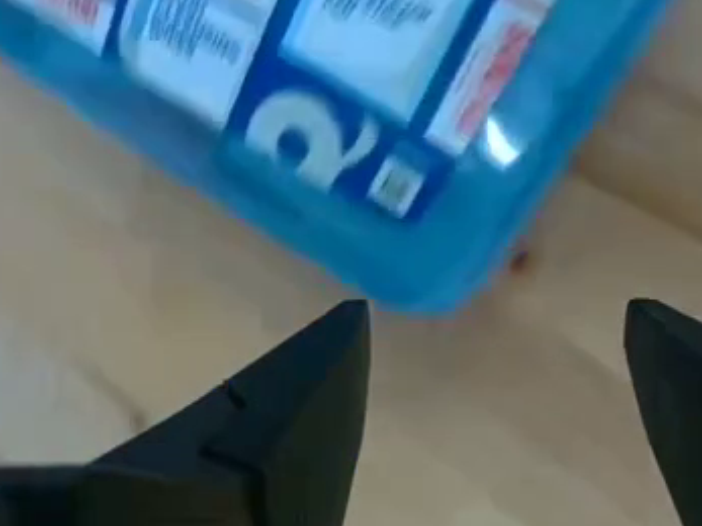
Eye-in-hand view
| estimated 3D distance, pixel (692, 108) to pixel (193, 160) | 9.5 cm |
| pixel (27, 239) camera depth | 19.9 cm |
| estimated depth of pixel (648, 195) | 12.5 cm |
| pixel (294, 318) distance to camera | 16.7 cm |
| pixel (692, 458)-pixel (193, 160) closer to camera | Pixel (692, 458) |
| depth to pixel (529, 45) | 9.5 cm |
| pixel (692, 108) depth from viewpoint | 11.8 cm |
